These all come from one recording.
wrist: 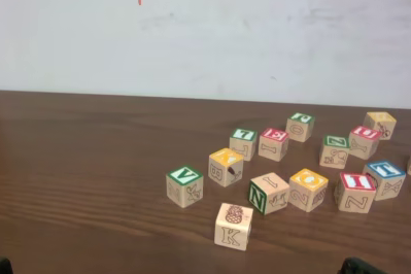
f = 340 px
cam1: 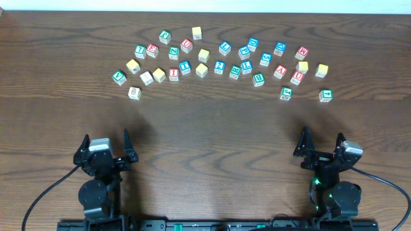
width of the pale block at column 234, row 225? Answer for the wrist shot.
1.2 inches.

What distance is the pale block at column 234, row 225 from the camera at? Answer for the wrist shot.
11.8 inches.

